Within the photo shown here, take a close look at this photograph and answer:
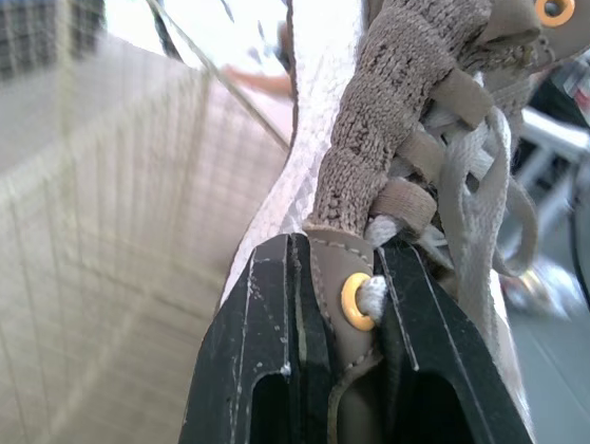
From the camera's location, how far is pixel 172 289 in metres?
0.313

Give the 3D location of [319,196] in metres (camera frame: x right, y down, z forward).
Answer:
(0.005, -0.005, 0.084)

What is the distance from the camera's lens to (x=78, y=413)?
232mm

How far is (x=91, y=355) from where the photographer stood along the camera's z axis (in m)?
0.260

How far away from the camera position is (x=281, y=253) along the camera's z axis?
77 millimetres

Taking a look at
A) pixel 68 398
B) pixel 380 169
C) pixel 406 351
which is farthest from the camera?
pixel 68 398

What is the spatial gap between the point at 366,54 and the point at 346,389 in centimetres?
7.0

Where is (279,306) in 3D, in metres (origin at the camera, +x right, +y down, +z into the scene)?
(-0.002, 0.013, 0.065)

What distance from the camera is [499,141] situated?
92 mm

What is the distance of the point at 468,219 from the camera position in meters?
0.090

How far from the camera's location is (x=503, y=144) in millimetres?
92

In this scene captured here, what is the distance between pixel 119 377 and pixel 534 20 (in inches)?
10.64

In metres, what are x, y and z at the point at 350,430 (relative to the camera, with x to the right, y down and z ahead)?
(0.009, 0.033, 0.066)

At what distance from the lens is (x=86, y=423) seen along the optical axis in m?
0.230

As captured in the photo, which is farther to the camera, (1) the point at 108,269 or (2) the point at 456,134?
(1) the point at 108,269

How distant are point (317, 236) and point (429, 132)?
3.7 centimetres

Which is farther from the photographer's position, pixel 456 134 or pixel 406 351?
pixel 456 134

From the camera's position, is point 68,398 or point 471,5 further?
point 68,398

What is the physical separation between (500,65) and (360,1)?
45 mm

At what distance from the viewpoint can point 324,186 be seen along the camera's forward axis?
85 millimetres

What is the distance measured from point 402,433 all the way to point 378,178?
0.046 metres

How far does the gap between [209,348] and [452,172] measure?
0.205ft

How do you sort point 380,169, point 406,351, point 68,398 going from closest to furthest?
1. point 406,351
2. point 380,169
3. point 68,398
